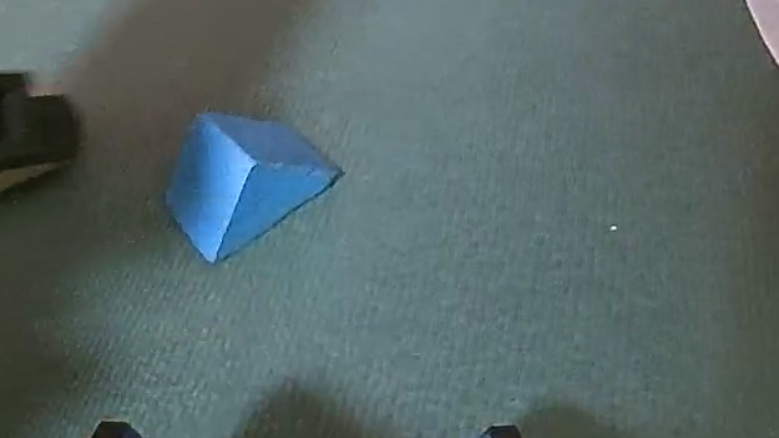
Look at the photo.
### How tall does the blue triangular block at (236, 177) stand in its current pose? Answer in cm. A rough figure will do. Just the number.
2

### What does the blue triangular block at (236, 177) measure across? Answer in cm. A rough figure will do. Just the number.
4

